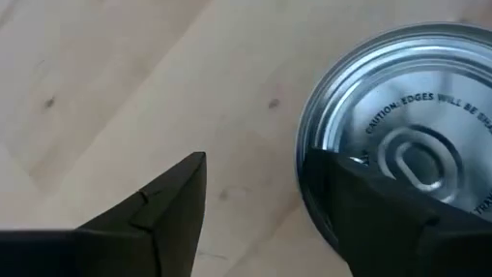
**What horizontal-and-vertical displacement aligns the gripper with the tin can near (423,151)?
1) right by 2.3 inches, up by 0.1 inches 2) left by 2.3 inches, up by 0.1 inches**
1

